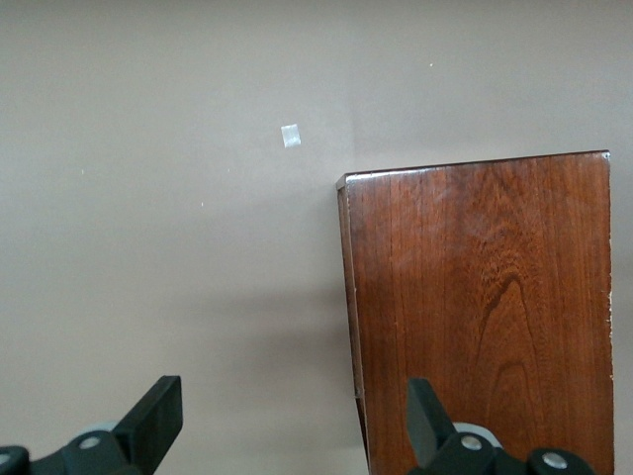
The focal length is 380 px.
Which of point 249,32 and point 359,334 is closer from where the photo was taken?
point 359,334

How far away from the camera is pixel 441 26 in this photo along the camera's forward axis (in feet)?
1.807

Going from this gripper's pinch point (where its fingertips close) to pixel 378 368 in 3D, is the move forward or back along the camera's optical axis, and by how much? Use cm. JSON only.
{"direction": "forward", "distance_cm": 22.3}

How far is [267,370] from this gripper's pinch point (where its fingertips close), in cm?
46.6

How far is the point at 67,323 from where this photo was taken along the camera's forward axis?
59.3cm

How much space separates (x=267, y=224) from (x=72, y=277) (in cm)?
31.2

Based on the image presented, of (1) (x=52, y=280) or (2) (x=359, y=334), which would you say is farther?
(1) (x=52, y=280)

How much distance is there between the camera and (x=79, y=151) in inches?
22.25

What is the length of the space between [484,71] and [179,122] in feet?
1.488

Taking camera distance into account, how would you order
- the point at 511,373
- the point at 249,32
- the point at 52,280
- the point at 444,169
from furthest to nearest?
the point at 52,280
the point at 249,32
the point at 511,373
the point at 444,169

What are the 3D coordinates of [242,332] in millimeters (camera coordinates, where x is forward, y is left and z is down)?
(596, 119, 140)

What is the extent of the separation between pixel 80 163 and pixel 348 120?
404mm

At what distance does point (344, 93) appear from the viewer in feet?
1.837

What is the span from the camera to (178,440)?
2.011 ft

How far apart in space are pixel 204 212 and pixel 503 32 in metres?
0.513

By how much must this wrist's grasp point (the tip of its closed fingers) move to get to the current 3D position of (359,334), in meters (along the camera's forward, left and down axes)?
(0.221, -0.050, 0.031)

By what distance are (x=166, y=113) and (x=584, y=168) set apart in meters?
0.531

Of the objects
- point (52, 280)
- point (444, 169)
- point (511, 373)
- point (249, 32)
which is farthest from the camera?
point (52, 280)

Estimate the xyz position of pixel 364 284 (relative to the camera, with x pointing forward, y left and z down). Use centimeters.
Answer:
(37.8, -4.4, 4.2)

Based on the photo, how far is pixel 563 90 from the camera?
1.840ft

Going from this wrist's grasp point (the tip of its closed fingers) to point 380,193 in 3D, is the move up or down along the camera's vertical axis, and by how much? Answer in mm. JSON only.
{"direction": "up", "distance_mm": 109}

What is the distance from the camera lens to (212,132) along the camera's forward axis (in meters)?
0.564

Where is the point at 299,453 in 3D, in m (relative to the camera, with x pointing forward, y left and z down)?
(0.618, 0.033, 0.344)

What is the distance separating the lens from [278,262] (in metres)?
0.585

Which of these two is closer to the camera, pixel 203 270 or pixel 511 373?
pixel 511 373

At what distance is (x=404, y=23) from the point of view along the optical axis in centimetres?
55.0

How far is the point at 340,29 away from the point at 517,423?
1.798ft
